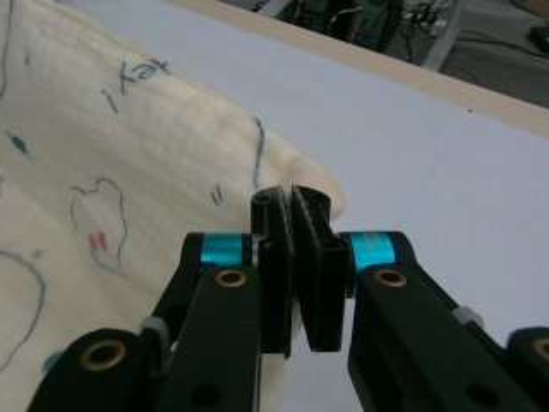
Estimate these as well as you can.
(1) Of the spot at [86, 278] and the spot at [537, 146], which one is farther from the camera? Answer in JSON.
Solution: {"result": "spot at [537, 146]"}
(2) How much distance separates the camera from the spot at [503, 153] (centimeters)? Answer in JSON.
Solution: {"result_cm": 24}
(3) From where the camera is, is the spot at [400, 81] the more distant one compared to the spot at [357, 289]? Answer in JSON.
Solution: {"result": true}
(4) What's the distance to the spot at [302, 124] from the camera position (centimeters)? Answer in JSON.
Solution: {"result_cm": 25}
(5) Along the viewing direction, how far away is the spot at [45, 261] (centimeters)? Answer in JSON.
Solution: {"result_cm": 17}
(6) I'd like to know the distance between the spot at [86, 278] and the spot at [357, 289]. In centimeters, please. Answer in JSON.
Solution: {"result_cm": 14}
